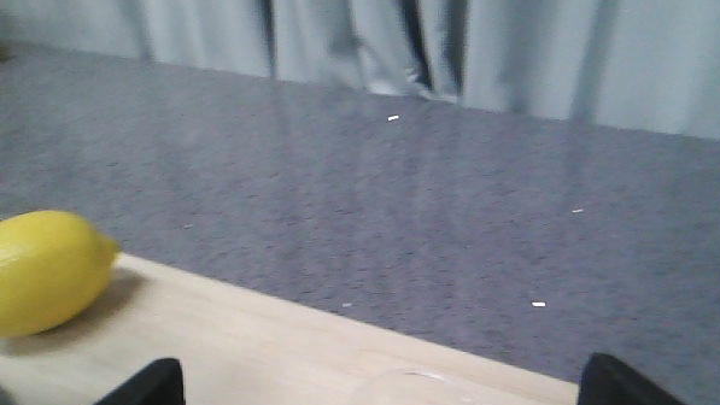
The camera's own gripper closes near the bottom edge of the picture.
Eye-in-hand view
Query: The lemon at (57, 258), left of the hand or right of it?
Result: Left
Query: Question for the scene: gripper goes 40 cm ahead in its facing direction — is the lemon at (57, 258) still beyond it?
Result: No
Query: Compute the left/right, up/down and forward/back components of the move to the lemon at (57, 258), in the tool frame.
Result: 17.6 cm to the left, 5.2 cm down, 19.8 cm forward
